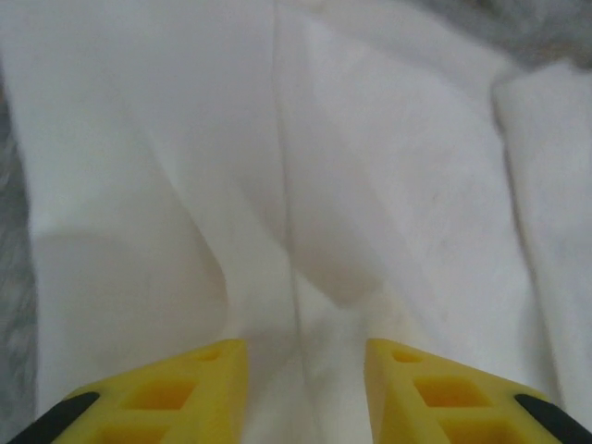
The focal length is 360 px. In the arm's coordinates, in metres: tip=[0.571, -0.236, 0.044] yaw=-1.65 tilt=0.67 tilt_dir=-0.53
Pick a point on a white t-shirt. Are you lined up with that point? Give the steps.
White t-shirt: pixel (388, 185)
Where the gripper would land, going straight down: (288, 347)
Gap right in the picture: about 0.035 m
Gap up in the picture: about 0.051 m
Picture right, in the arm's axes = (cos(yaw), sin(yaw)) = (cos(-1.65), sin(-1.65)) = (-0.079, -0.997)
Picture up, in the arm's axes = (-sin(yaw), cos(yaw)) = (0.997, -0.079)
Move = gap right * picture right + gap up * picture up = 0.035 * (-0.079, -0.997) + 0.051 * (0.997, -0.079) = (0.048, -0.039) m
Target = tip + move = (0.571, -0.236) + (0.048, -0.039) = (0.619, -0.275) m
Length of the move = sqrt(0.048^2 + (-0.039)^2) = 0.062 m
Lined up (within 0.02 m)? 0.062 >= 0.02, so no
